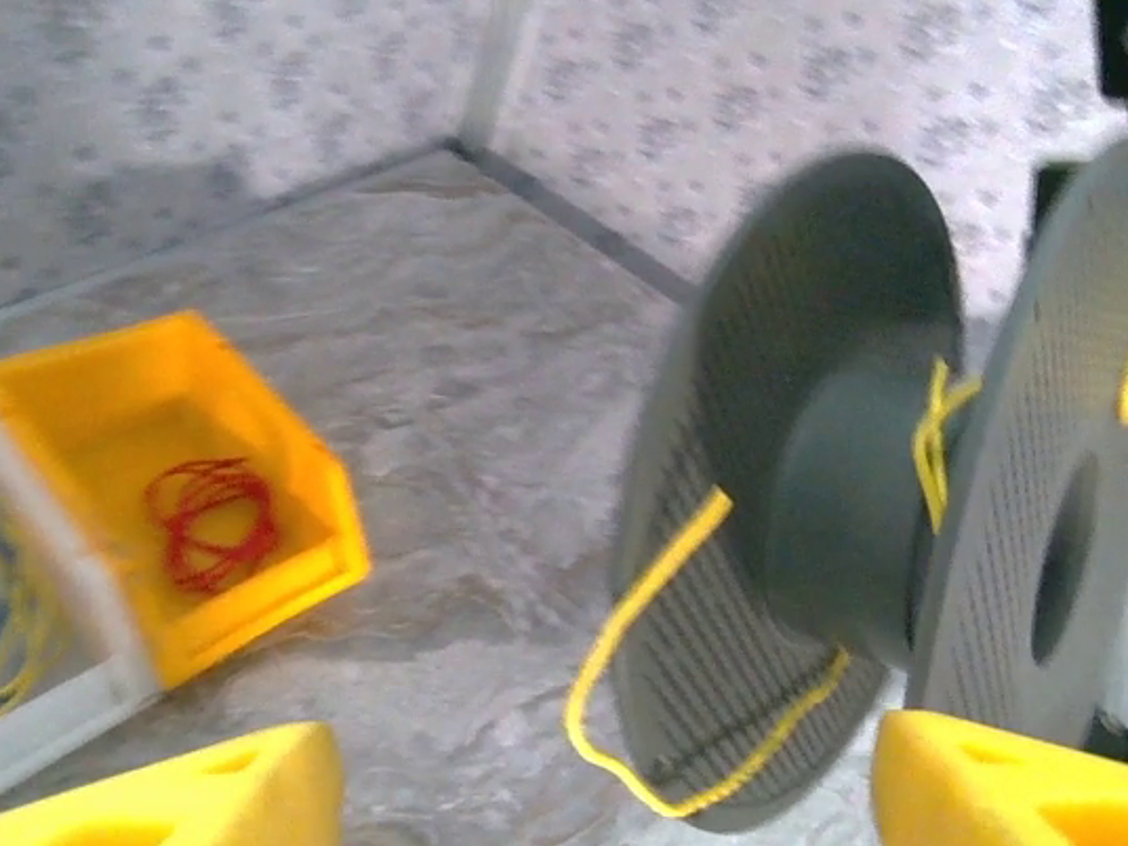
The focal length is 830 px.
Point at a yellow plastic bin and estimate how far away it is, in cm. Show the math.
Location: (112, 409)
Edge pixels: (99, 335), (283, 622)
Size in pixels = sqrt((283 - 99)**2 + (622 - 335)**2) = 341 px
Real size ~ 18.5 cm
Distance from the camera = focal length * real size / size in pixels = 830 * 18.5 / 341 = 45.0 cm
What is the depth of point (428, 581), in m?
0.50
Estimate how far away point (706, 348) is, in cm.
18.0
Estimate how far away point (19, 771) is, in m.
0.34
